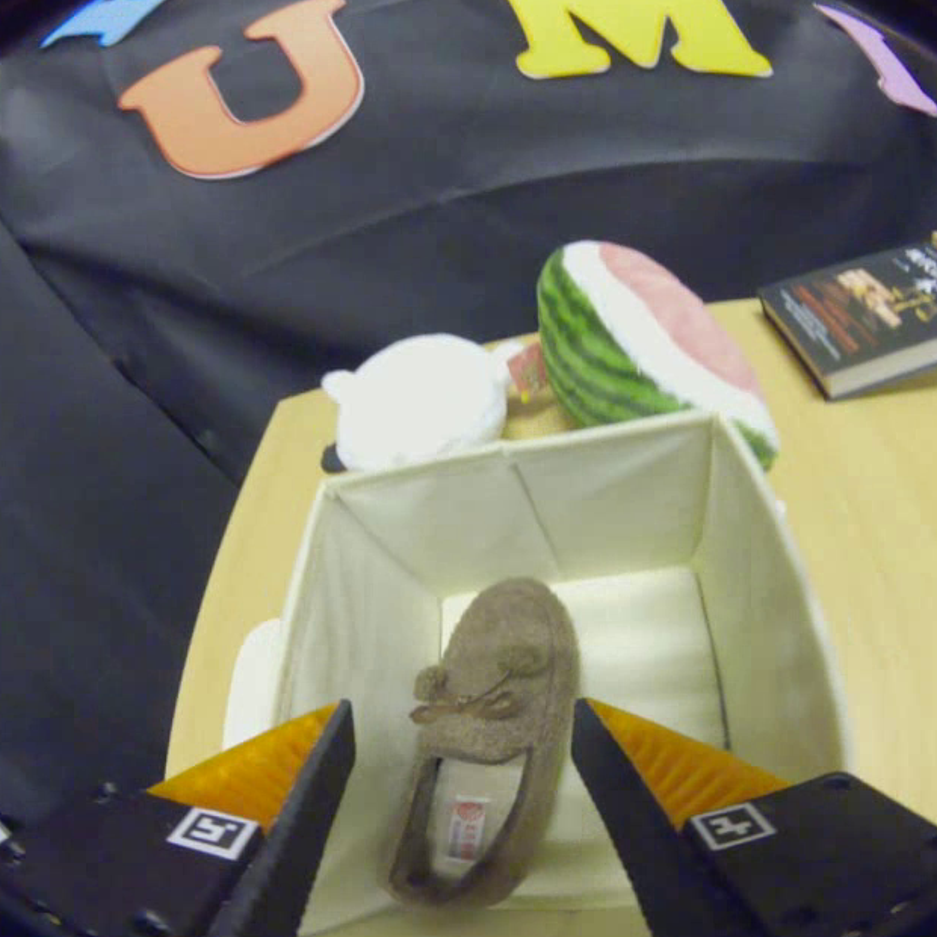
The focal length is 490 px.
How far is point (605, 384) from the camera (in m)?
0.320
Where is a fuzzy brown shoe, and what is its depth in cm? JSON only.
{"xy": [497, 689], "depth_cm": 25.6}
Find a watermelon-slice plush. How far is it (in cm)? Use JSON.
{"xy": [638, 349], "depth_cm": 29.6}
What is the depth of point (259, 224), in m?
0.486
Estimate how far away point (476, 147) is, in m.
0.427
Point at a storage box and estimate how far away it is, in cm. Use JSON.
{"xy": [624, 513], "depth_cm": 26.3}
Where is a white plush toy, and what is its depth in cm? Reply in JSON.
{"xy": [423, 399], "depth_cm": 37.7}
